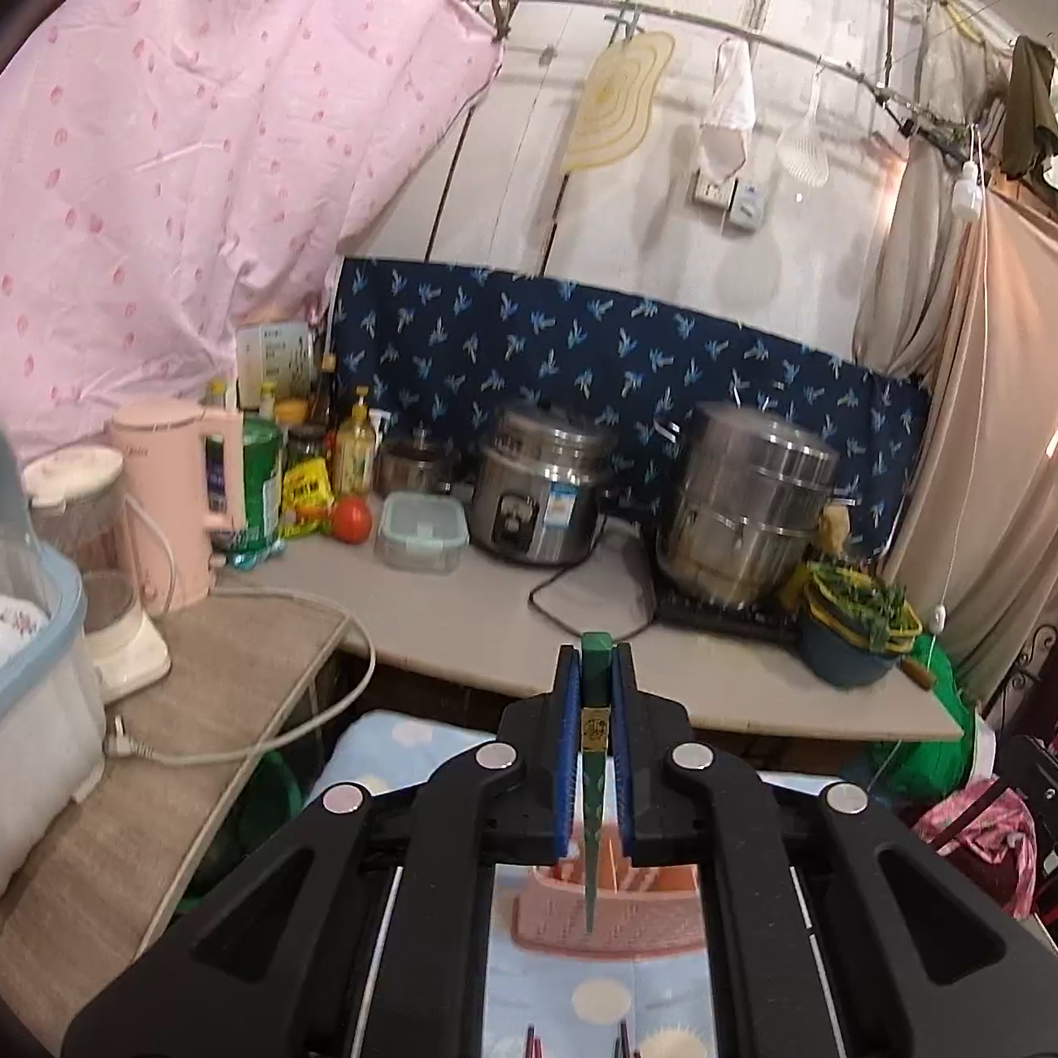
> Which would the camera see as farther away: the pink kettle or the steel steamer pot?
My answer is the steel steamer pot.
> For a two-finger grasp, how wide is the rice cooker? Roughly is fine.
About 0.22 metres across.
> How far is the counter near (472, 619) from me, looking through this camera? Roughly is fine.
I'd estimate 0.71 metres.
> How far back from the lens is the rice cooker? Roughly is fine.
Its depth is about 0.83 metres.
